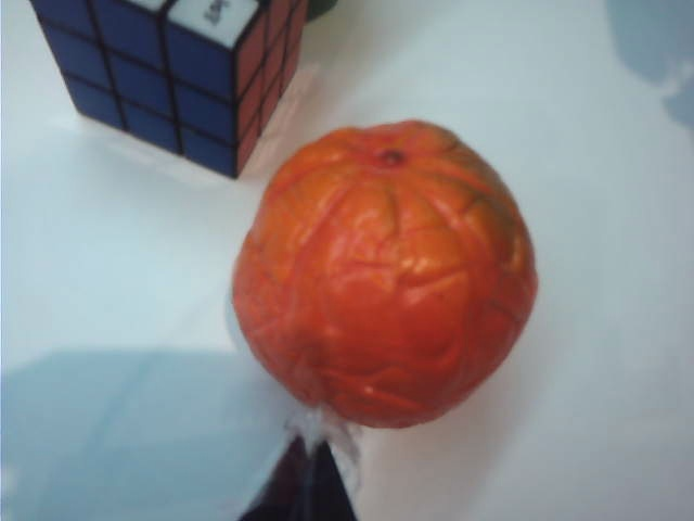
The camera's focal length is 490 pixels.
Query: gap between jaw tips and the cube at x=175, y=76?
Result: Roughly 4.1 in.
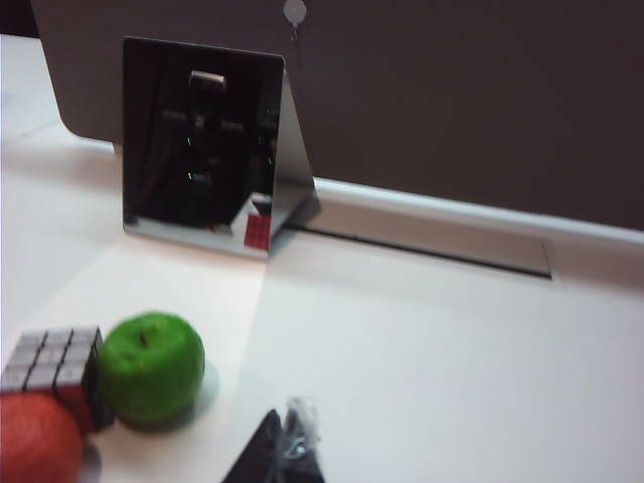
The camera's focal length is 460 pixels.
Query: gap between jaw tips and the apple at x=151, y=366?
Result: Roughly 10.6 in.
